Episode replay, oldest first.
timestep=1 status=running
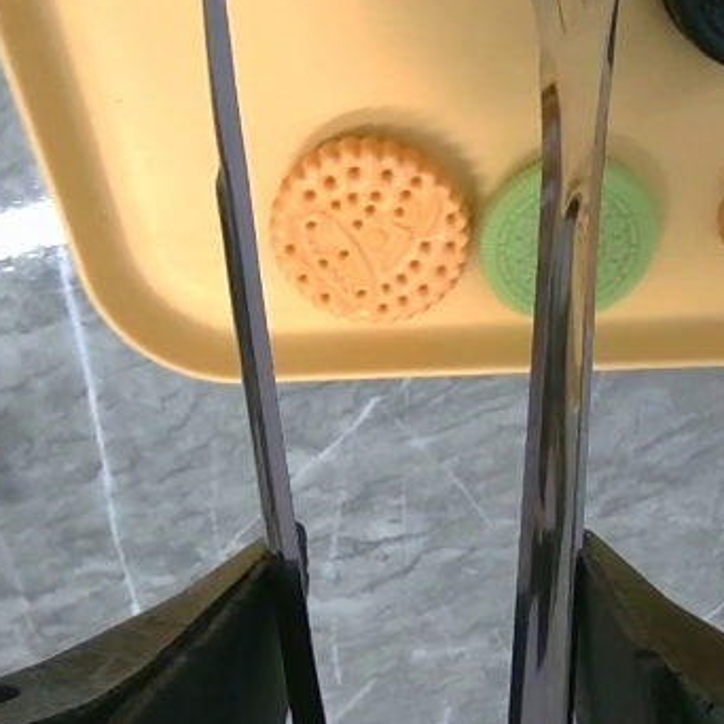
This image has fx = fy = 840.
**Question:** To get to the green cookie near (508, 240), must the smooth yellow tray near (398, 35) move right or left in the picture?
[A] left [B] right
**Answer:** B

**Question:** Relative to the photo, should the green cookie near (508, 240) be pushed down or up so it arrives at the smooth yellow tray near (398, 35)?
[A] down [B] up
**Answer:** B

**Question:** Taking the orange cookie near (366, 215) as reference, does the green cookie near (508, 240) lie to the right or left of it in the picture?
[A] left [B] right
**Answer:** B

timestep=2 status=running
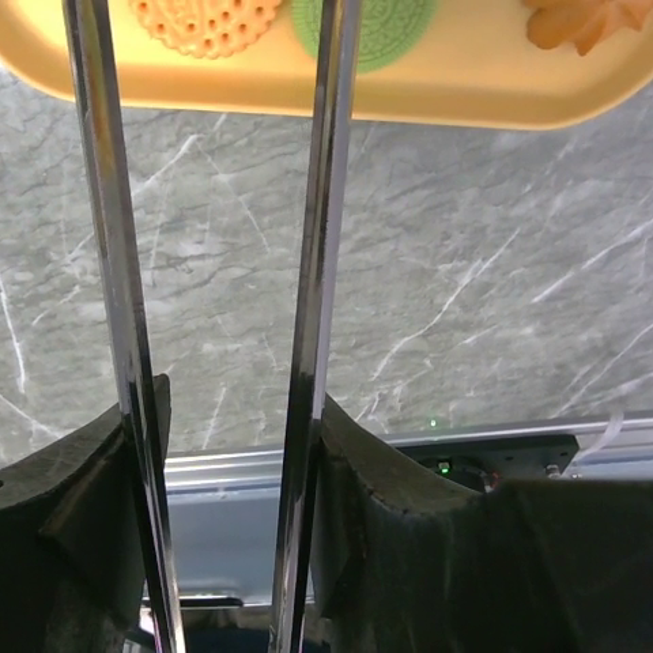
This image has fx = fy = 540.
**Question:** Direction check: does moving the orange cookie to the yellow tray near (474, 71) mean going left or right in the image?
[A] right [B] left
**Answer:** A

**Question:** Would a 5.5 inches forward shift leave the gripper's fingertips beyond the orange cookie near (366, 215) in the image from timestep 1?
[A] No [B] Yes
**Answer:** B

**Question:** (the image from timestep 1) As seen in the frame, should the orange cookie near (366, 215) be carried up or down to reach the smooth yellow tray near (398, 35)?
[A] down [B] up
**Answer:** B

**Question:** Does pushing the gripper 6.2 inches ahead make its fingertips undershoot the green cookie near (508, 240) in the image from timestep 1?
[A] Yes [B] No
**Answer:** B

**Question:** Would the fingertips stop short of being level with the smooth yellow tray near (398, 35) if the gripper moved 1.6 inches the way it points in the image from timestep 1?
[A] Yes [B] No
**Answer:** A

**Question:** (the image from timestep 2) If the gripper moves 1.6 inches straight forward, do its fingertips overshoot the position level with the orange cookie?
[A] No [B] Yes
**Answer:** A

